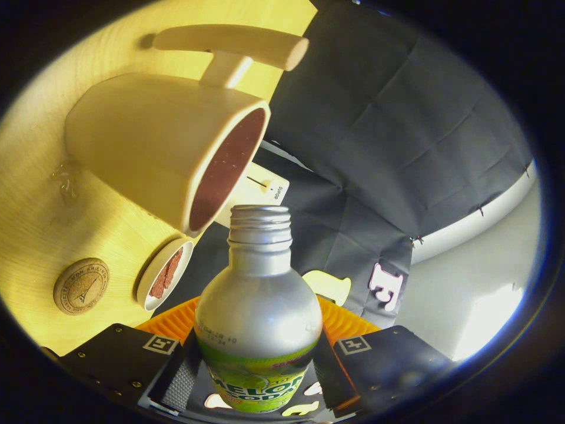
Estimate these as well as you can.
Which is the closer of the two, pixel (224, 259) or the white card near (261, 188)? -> the white card near (261, 188)
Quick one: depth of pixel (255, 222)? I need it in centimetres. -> 8.1 cm
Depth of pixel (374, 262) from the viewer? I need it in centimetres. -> 92.7 cm
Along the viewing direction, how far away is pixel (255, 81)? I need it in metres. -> 0.304 m
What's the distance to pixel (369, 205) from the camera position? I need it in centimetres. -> 104.1 cm
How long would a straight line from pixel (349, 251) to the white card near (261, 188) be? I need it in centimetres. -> 67.8 cm
